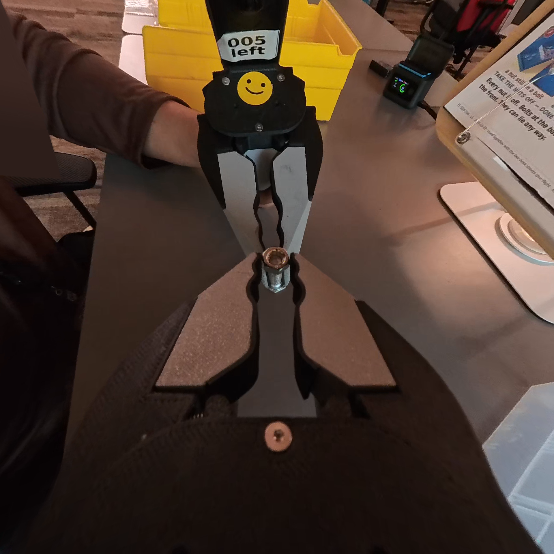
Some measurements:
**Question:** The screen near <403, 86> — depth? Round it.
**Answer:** Roughly 45 cm.

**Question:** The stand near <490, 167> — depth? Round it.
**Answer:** Roughly 23 cm.

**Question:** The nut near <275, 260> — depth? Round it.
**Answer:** Roughly 15 cm.

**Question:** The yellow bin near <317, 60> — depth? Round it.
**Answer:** Roughly 32 cm.

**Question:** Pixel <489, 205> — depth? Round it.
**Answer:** Roughly 35 cm.

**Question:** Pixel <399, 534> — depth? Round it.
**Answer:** Roughly 4 cm.

